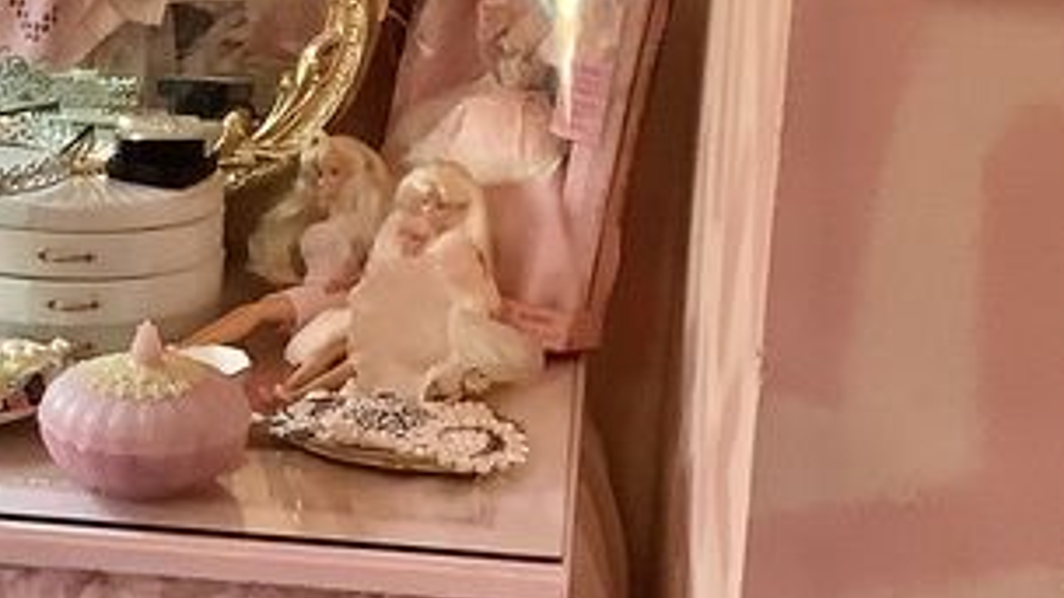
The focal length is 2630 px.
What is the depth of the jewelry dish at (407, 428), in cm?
172.1
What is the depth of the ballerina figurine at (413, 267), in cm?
180.9
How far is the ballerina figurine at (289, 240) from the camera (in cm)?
197.6
